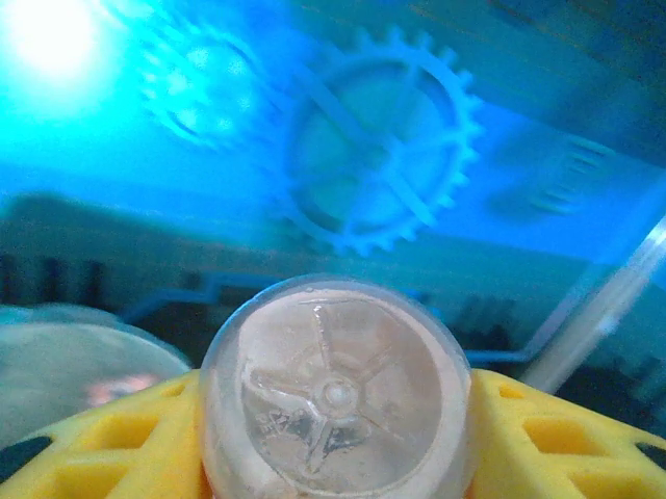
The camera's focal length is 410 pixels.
What depth would a depth sensor at the camera report for the spot at [272, 27] (millimetres)? Digits only. -> 383
What depth would a depth sensor at the camera report for the spot at [516, 85] (millimetres)? Digits only. -> 496
What depth would a depth sensor at the camera report for the spot at [146, 16] (millimetres)? Digits only. -> 349
What depth would a depth sensor at the camera report for the spot at [373, 106] (millimetres)? Digits only. -> 459
What depth would a depth sensor at the camera report for the spot at [252, 246] (millimetres)? Digits only. -> 516
What depth would a depth sensor at the camera report for the spot at [69, 189] (millimetres)? Digits only. -> 410
How far is the spot at [272, 27] located from the spot at [146, 16] (millimetres)? Digits only. -> 111
